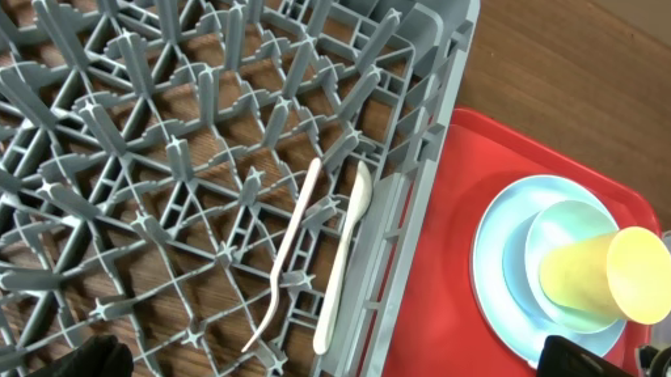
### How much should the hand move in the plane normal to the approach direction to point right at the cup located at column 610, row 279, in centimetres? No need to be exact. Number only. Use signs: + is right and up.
22, -12

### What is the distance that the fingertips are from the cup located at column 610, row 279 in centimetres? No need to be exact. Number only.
32

